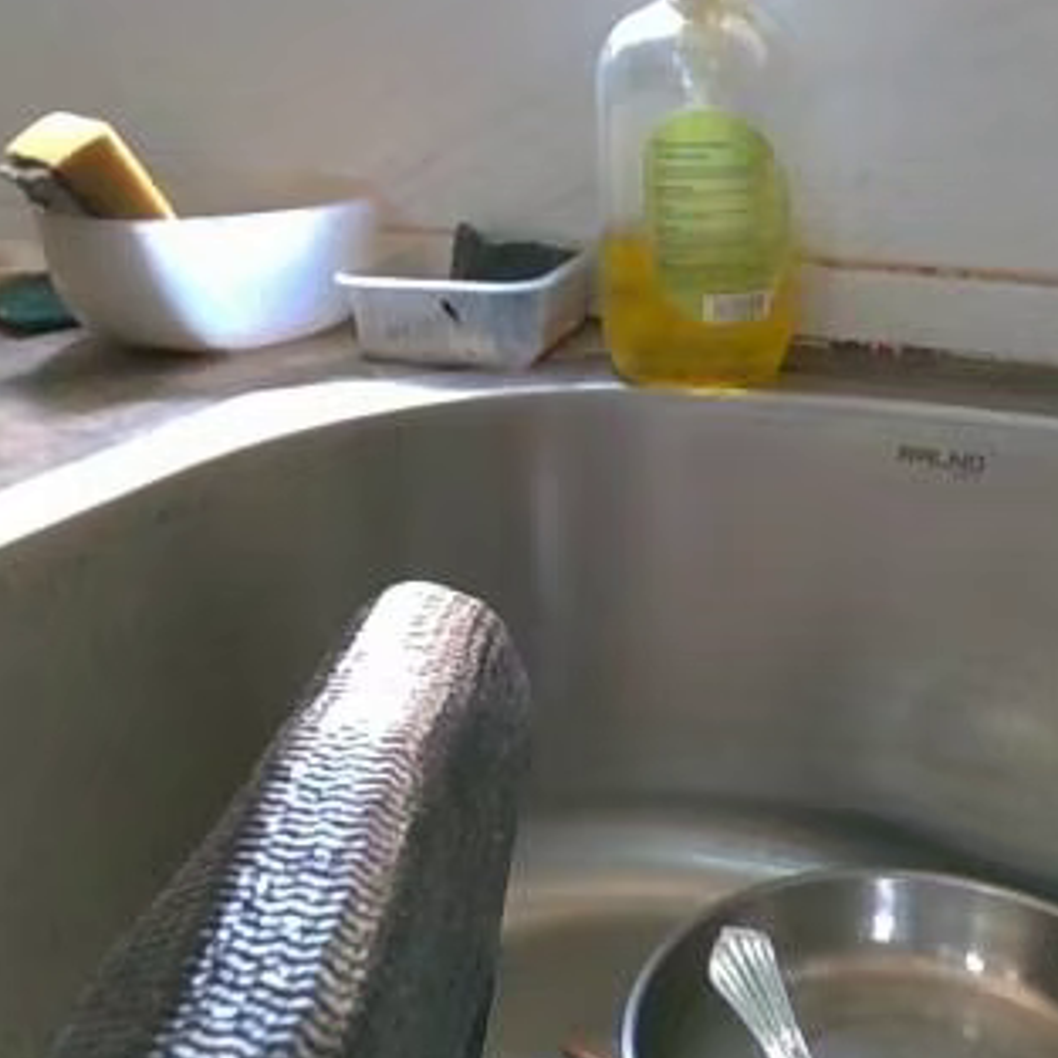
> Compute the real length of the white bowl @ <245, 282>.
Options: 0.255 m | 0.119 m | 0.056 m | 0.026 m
0.119 m
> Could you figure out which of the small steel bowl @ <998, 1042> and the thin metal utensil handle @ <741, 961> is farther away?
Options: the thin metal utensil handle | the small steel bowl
the small steel bowl
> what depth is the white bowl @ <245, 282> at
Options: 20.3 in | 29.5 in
20.3 in
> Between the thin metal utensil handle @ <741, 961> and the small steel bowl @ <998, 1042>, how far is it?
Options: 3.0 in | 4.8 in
4.8 in
